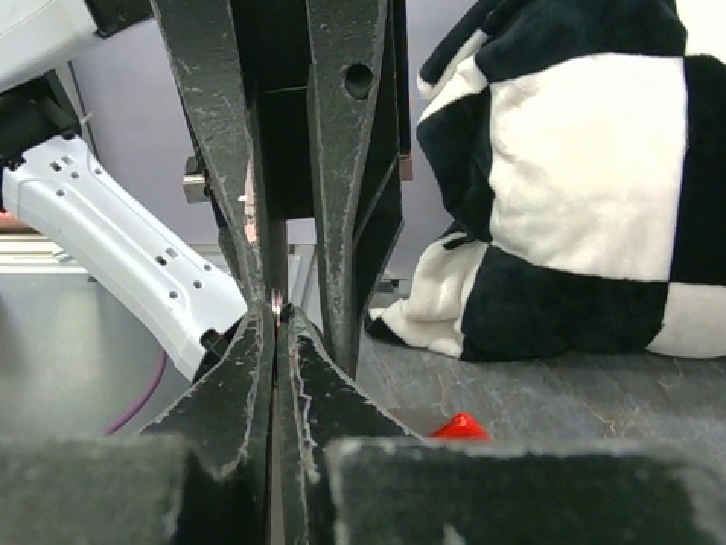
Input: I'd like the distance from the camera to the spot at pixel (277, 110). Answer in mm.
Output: 193 mm, roughly.
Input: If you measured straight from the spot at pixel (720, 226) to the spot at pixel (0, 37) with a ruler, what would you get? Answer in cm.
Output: It comes to 47.8 cm.
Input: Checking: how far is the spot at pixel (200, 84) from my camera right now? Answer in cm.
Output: It's about 16.7 cm away.
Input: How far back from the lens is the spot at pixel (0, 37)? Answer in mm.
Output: Around 349 mm.
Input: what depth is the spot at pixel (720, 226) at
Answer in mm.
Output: Estimated at 477 mm.
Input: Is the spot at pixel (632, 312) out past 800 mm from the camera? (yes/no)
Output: no
